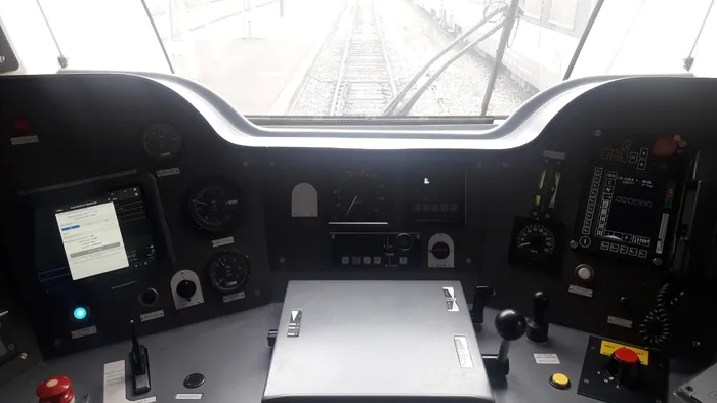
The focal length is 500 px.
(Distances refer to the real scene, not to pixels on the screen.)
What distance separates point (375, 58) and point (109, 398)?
148 cm

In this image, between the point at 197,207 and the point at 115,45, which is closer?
the point at 197,207

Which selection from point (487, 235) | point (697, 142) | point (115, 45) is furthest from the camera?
point (115, 45)

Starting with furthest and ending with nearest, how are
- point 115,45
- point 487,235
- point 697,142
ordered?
point 115,45, point 487,235, point 697,142

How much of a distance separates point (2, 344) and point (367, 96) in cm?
143

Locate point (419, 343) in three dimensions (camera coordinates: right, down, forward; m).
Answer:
(0.16, 0.36, 1.27)

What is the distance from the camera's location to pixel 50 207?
4.58 ft

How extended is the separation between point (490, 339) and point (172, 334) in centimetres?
102

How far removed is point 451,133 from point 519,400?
34.1 inches

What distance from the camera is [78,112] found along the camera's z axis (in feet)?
4.66

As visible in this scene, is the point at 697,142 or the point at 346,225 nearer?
the point at 697,142

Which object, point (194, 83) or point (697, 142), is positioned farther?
point (194, 83)

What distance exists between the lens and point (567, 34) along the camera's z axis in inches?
75.2

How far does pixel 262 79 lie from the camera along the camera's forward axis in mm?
2021

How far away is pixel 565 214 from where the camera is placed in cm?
155

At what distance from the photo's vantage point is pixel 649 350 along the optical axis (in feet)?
4.90

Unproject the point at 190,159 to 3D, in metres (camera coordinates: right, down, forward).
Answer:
(-0.53, -0.13, 1.56)

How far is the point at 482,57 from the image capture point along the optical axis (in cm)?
183

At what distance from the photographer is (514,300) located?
1.68 metres

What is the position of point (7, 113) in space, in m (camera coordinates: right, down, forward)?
(-0.96, -0.24, 1.36)

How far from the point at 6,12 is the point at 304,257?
3.98 ft

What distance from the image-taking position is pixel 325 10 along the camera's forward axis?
1.93 metres

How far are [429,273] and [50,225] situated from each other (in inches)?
46.4
